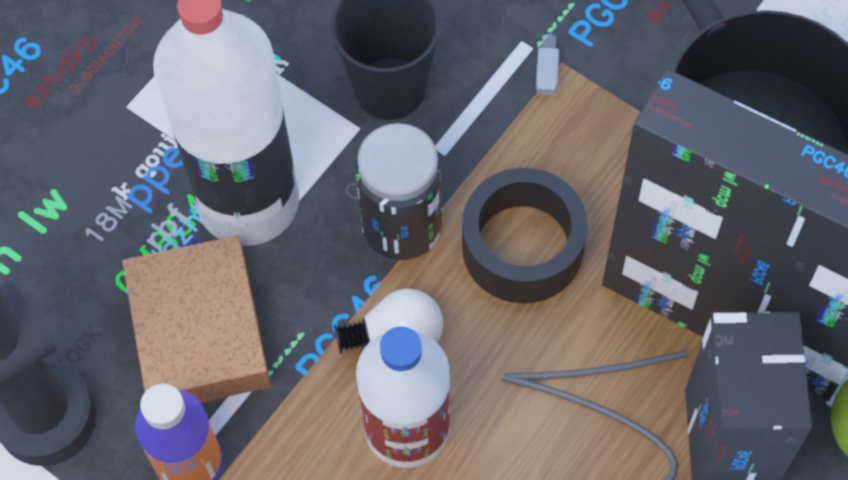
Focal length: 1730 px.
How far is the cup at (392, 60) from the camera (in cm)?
142.2
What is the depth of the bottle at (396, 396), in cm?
126.3
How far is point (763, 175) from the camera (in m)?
1.166
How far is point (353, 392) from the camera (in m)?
1.410
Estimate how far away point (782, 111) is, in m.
1.506
